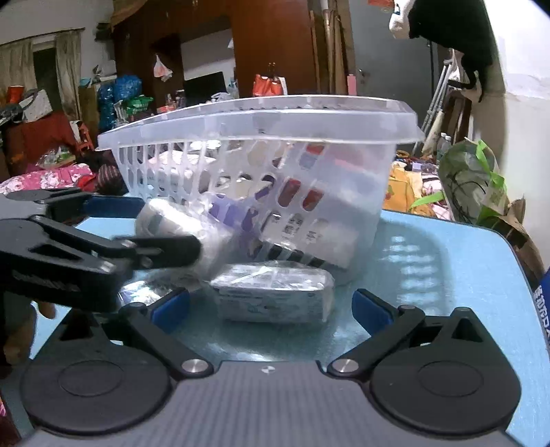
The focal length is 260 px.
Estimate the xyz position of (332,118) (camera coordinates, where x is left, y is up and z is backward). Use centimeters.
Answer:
(-2.7, 5.0, -10.7)

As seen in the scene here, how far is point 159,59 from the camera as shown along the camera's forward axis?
2398 mm

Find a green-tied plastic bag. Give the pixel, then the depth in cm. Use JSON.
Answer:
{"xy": [471, 179], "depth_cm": 65.0}

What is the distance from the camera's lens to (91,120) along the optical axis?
8.508ft

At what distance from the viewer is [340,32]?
191.1 centimetres

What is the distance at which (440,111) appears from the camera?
1.24 metres

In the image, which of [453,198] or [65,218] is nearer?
[65,218]

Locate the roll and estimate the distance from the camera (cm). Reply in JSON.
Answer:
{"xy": [178, 220], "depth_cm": 16.9}

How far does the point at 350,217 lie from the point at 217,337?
0.384 feet

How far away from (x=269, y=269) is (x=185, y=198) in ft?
0.32

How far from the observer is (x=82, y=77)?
2.34 m

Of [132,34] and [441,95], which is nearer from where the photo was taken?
[441,95]

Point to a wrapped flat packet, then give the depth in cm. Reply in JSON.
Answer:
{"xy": [275, 292], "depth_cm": 12.2}

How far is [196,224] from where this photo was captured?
17.0cm

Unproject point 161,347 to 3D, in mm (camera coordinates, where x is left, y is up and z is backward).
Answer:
(32, -34, -63)

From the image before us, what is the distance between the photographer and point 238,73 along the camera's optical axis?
7.028 feet

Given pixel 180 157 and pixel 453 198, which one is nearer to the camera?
pixel 180 157

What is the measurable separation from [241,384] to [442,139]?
1.54 metres

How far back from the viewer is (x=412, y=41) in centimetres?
162.9

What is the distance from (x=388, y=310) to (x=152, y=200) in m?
0.17
